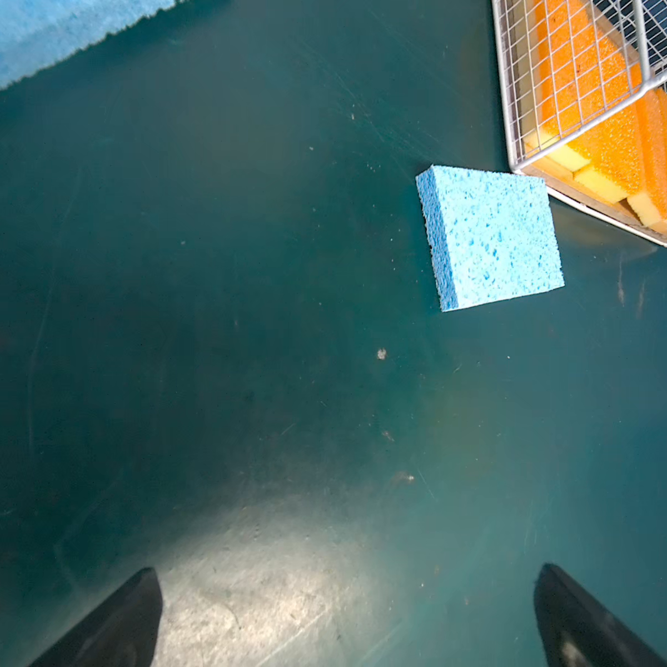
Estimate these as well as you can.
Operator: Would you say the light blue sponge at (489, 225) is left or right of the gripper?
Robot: right
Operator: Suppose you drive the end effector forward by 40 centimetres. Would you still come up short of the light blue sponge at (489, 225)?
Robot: no
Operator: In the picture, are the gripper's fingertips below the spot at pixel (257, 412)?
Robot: yes
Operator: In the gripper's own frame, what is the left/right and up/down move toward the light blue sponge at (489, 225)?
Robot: 8.9 centimetres right and 5.6 centimetres up
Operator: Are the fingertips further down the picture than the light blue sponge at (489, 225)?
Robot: yes
